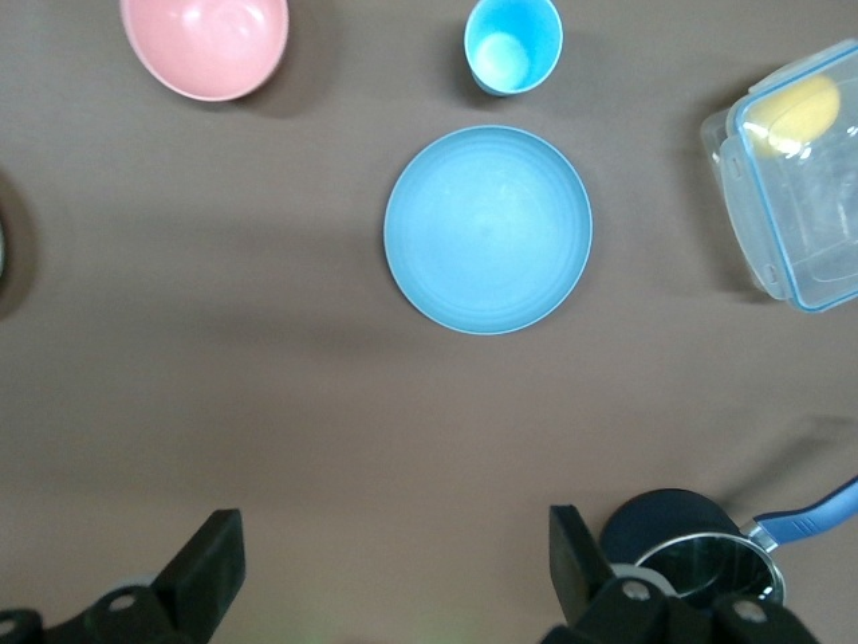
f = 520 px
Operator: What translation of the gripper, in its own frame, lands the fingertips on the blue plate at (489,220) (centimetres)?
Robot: Right by 7.1 centimeters / up by 12.0 centimeters / forward by 36.6 centimeters
